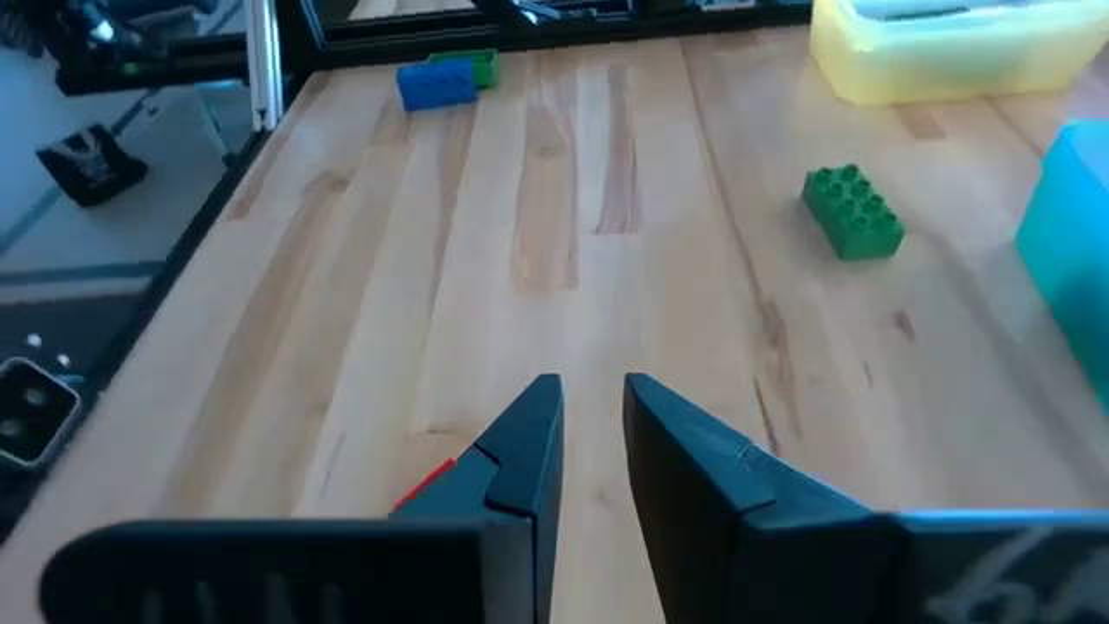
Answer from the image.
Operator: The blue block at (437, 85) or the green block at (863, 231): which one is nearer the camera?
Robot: the green block
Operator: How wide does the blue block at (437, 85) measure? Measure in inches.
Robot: approximately 1.4 inches
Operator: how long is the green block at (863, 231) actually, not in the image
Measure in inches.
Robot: approximately 2.5 inches
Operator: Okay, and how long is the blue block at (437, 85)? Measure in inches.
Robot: approximately 2.5 inches
